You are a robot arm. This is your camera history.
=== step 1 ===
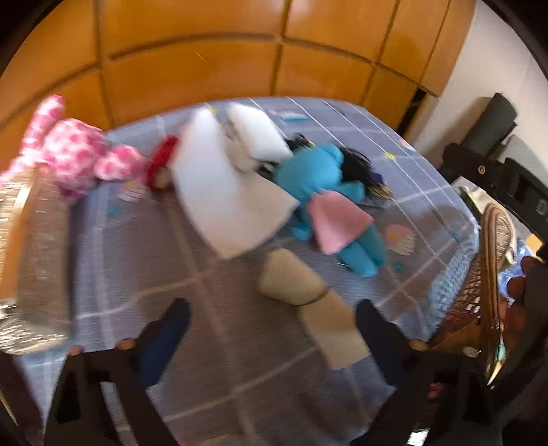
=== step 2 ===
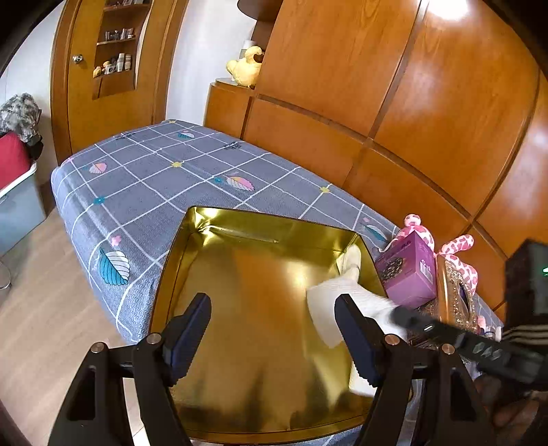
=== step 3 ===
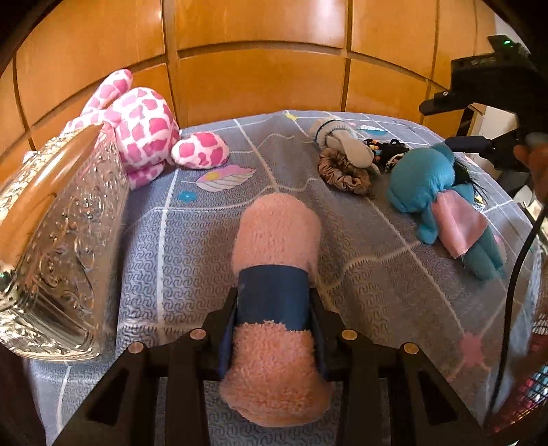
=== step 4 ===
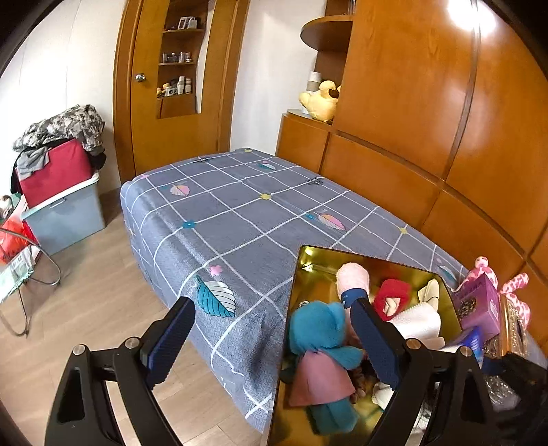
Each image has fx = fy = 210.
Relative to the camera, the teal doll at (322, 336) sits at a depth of 7.5 inches.
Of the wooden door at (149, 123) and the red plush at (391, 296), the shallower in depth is the red plush.
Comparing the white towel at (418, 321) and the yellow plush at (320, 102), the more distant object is the yellow plush.
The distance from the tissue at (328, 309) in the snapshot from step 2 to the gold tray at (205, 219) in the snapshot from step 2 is 8.6 inches.
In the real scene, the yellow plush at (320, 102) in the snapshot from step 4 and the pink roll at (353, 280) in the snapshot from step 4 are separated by 26.4 inches, point to point.
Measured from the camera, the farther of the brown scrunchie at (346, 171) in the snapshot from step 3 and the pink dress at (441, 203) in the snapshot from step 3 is the brown scrunchie.
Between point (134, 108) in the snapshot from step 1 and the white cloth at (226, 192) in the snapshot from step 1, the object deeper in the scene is point (134, 108) in the snapshot from step 1.
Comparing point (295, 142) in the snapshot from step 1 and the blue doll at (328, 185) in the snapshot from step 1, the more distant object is point (295, 142) in the snapshot from step 1.
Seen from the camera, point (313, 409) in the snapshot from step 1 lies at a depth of 5.0 inches.
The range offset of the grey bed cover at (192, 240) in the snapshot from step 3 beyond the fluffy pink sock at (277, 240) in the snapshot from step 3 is 2.0 inches.
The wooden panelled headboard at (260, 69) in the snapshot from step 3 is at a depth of 13.1 inches.
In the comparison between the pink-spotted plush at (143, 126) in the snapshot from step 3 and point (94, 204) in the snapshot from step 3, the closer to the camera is point (94, 204) in the snapshot from step 3.
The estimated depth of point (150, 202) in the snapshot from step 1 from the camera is 8.6 inches.
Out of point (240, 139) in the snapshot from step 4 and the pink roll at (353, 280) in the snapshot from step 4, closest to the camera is the pink roll at (353, 280) in the snapshot from step 4.
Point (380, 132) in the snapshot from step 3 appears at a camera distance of 14.0 inches.
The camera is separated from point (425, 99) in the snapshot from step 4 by 14.3 inches.
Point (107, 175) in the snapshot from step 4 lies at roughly 47.7 inches from the camera.
